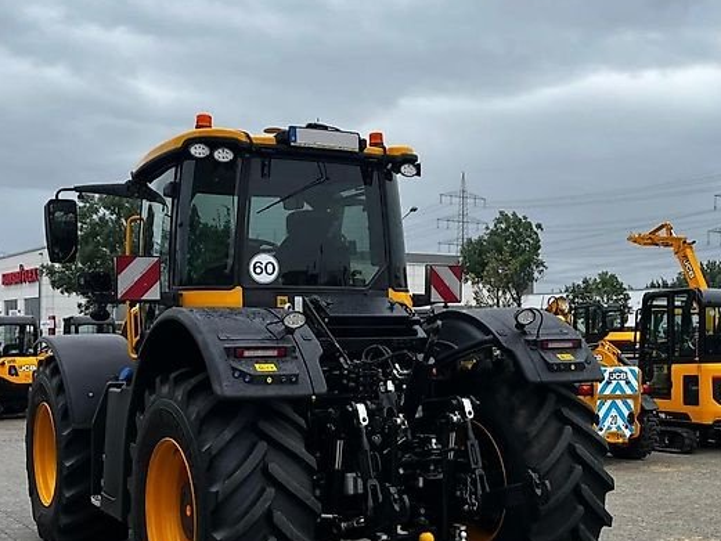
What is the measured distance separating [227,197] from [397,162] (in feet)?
3.76

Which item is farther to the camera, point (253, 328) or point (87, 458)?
point (87, 458)

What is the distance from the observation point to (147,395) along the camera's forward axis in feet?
19.0

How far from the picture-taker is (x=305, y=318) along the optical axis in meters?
5.22

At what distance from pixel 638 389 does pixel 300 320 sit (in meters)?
8.94

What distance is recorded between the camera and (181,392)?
16.9 feet

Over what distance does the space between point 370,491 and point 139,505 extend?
1.34 metres

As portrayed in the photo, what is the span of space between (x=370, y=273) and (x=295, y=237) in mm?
528

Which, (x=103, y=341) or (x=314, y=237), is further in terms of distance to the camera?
(x=103, y=341)

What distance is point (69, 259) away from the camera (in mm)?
7055

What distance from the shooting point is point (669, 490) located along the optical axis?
10.6m

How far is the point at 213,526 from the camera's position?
473cm

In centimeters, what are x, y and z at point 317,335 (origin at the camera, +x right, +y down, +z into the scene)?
(-24, 36, 568)

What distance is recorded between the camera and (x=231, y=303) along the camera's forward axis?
5957mm

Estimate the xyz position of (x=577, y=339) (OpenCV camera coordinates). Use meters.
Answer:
(1.21, 0.39, 5.71)

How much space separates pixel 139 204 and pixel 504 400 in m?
2.95

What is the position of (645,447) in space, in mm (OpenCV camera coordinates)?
(3709, 2304, 13207)

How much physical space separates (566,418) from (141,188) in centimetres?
321

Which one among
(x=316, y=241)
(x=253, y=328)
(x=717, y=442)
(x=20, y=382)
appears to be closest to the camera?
(x=253, y=328)

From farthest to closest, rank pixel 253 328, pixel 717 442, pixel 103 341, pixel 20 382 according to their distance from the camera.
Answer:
pixel 20 382 > pixel 717 442 > pixel 103 341 > pixel 253 328

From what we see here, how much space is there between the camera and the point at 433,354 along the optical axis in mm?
5807

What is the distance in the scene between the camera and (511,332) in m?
5.65

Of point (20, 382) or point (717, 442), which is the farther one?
point (20, 382)
